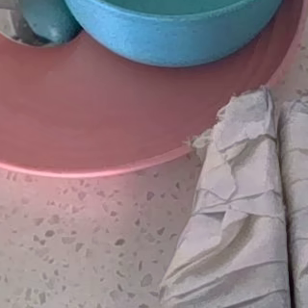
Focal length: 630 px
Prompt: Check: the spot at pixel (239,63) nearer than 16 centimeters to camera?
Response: No

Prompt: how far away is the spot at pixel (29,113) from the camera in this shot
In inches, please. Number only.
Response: 10.7

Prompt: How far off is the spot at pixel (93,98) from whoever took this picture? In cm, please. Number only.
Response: 27.7

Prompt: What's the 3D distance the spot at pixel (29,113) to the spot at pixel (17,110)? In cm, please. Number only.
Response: 0.5

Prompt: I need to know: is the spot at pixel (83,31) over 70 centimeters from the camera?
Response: No

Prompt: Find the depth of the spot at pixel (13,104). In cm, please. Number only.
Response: 27.4

